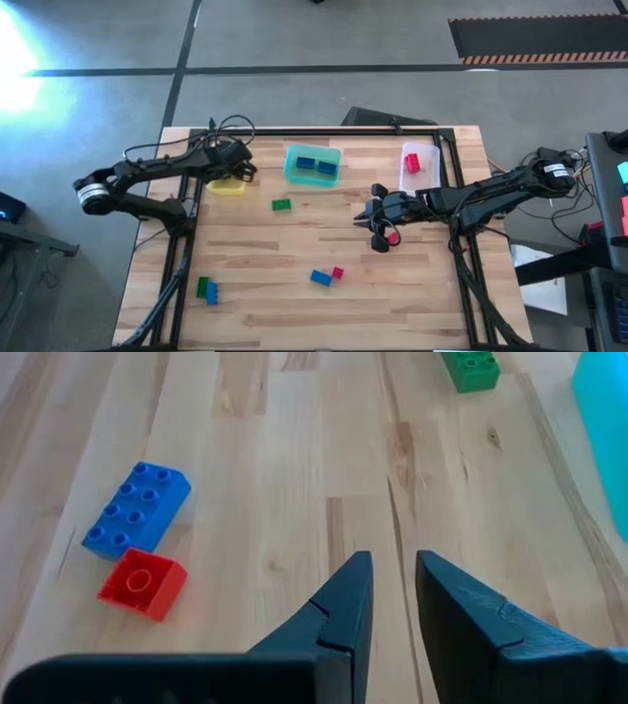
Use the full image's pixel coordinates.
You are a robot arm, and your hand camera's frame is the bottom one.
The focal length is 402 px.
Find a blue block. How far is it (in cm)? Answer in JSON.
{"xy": [137, 507], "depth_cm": 24.3}
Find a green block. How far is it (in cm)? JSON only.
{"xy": [468, 353], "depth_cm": 31.8}
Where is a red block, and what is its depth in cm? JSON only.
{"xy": [143, 584], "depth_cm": 22.2}
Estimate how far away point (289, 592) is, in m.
0.24
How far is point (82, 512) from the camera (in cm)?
26.5
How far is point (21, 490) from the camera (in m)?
0.27
